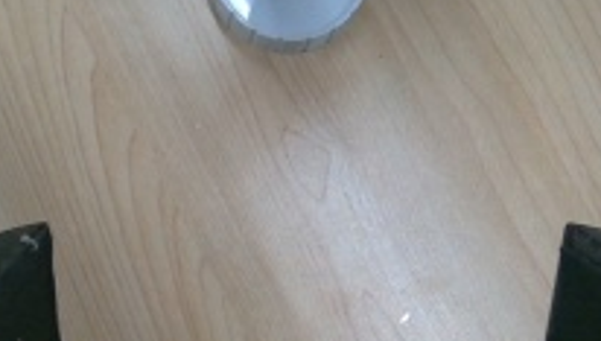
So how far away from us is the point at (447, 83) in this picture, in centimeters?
That's 25.4cm.
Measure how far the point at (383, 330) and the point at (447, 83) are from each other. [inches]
It's about 3.9in.
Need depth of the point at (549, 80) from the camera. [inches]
Looks like 10.3in.
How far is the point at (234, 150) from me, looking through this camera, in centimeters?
It's roughly 24.0cm from the lens.
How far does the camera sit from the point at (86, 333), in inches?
About 8.9in.
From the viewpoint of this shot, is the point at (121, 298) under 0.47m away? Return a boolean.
true
